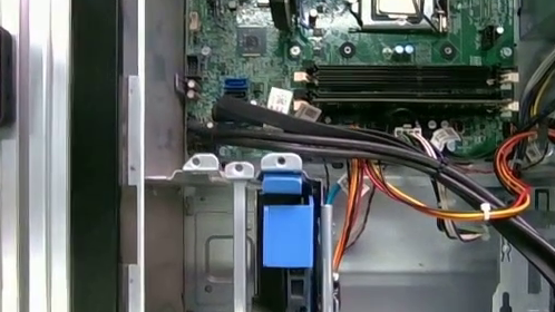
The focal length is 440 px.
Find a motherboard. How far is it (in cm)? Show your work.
Pixel: (351, 23)
Opposite edges: (187, 39), (514, 39)
Apparent span = 514 - 187 = 327 px
True span ≈ 24.3 cm
Distance from the camera = focal length * true span / apparent span = 440 * 24.3 / 327 = 32.7 cm
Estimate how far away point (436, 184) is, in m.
0.27
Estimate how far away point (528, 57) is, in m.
0.34
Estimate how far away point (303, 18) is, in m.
0.33
